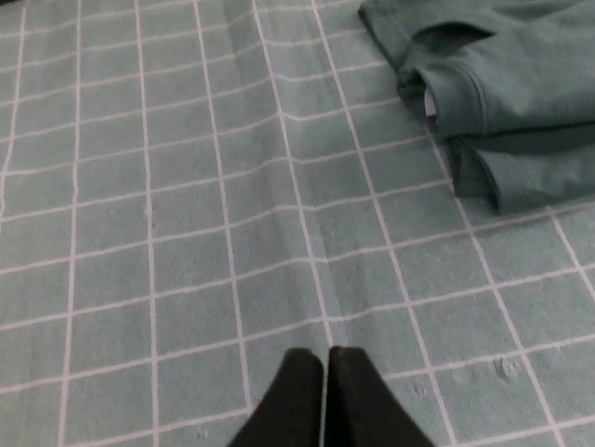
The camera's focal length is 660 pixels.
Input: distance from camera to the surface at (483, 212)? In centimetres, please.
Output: 38.9 cm
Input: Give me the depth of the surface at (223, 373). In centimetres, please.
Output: 34.7 cm
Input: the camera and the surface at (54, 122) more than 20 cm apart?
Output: yes
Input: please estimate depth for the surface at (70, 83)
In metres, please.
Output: 0.507 m
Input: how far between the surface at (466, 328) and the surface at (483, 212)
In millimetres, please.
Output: 78 mm
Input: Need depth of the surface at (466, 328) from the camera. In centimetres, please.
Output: 34.6 cm
